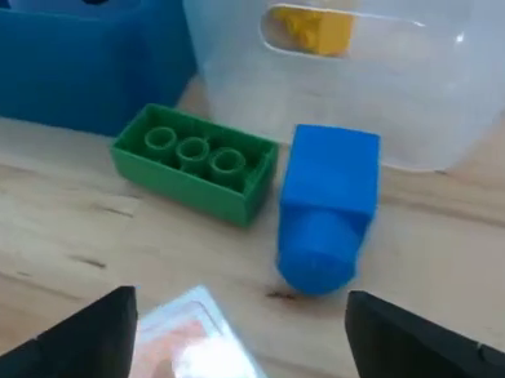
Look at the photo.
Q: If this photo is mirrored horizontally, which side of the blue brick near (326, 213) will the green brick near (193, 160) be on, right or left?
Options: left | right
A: right
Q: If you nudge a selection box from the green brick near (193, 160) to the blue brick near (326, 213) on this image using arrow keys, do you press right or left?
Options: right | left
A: right
